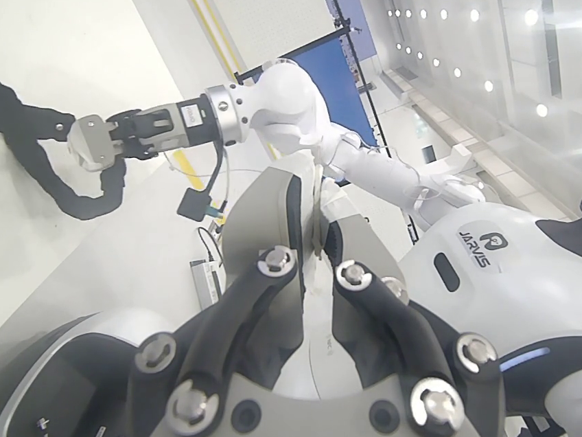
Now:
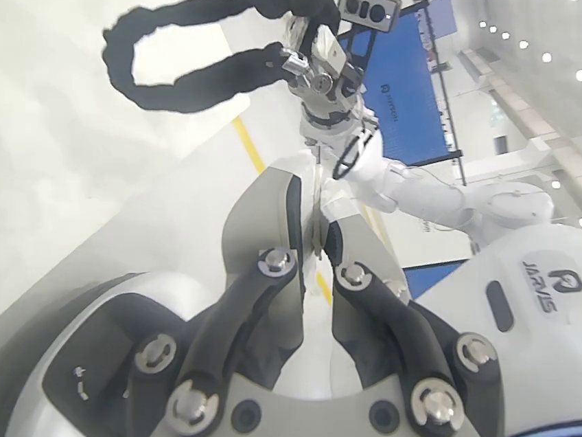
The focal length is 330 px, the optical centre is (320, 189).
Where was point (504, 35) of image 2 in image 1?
[419, 55]
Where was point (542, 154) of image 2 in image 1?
[465, 158]
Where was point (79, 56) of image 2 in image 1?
[33, 89]
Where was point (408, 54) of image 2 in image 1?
[337, 76]
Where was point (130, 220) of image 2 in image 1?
[74, 262]
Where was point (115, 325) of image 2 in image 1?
[75, 370]
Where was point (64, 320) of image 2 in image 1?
[19, 372]
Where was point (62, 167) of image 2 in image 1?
[26, 197]
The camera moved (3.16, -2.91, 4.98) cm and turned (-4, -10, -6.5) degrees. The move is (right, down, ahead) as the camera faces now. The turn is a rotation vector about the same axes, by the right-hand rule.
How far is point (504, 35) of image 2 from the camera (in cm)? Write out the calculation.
Same point in image 1: (419, 55)
Lens distortion: too large to triangulate
Depth by eye: about 637.9 cm
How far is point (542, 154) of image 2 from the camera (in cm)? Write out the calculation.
Same point in image 1: (465, 158)
Lens distortion: too large to triangulate
Depth by eye: about 505.9 cm
